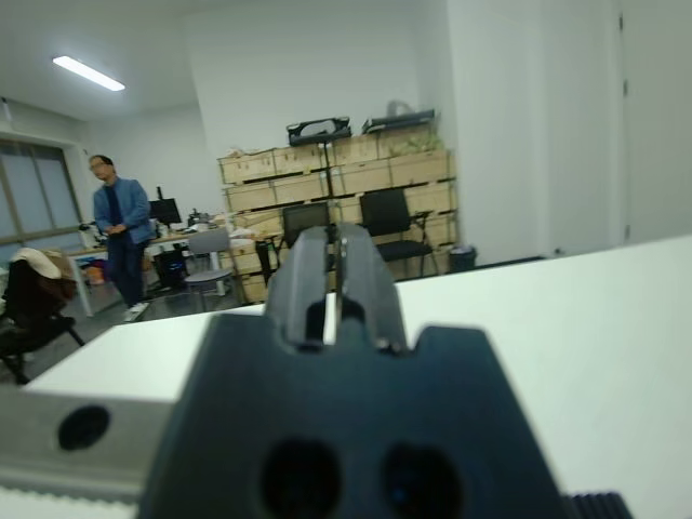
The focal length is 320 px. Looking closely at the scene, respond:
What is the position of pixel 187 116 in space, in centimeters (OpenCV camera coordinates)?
(-220.6, -225.2, 492.7)

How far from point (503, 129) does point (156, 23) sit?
3.461 meters

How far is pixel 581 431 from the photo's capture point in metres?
0.257

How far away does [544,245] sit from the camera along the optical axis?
2.784 metres

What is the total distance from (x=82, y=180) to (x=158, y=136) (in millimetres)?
1524

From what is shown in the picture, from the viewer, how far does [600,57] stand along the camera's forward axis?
222.1cm

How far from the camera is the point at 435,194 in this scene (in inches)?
115.97

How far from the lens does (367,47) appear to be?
10.312ft

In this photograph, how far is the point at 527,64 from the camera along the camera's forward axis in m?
2.510

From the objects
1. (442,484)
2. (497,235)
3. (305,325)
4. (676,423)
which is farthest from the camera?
(497,235)

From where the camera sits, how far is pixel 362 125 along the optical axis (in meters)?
3.134

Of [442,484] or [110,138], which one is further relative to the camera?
[110,138]

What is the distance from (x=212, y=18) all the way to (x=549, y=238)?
375.0cm

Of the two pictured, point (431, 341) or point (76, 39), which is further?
point (76, 39)

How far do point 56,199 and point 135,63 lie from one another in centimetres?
261.4

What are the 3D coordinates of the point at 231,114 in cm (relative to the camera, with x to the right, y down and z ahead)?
(-100.2, -150.7, 325.2)

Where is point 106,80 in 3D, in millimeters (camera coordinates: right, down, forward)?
(-2848, -2308, 4004)

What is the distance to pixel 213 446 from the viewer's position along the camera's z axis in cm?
4.5

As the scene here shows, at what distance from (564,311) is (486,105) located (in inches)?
105.55

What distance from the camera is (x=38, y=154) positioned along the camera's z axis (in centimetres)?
465.5

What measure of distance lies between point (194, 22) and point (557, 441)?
13.271ft

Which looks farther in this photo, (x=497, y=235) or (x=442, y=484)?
(x=497, y=235)

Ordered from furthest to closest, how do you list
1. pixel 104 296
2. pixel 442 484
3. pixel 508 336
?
pixel 104 296, pixel 508 336, pixel 442 484
